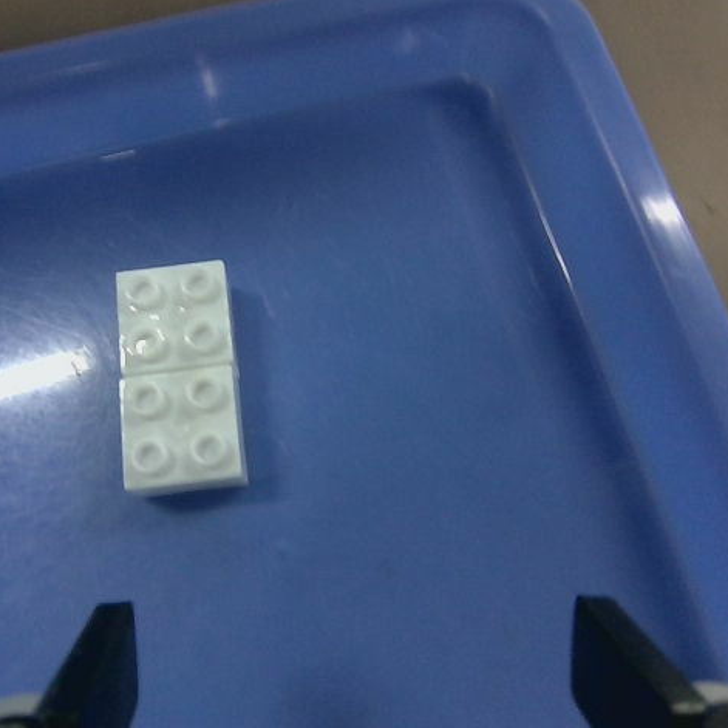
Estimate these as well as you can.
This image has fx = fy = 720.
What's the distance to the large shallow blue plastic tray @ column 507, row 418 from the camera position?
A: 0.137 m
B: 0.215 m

B: 0.215 m

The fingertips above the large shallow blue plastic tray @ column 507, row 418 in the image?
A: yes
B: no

B: no

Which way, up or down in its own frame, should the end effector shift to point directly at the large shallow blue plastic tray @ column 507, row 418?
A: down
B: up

B: up

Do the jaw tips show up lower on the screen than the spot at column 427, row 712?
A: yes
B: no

B: no

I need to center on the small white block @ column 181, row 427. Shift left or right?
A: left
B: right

A: left

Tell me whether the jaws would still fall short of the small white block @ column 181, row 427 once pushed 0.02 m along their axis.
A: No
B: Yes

B: Yes

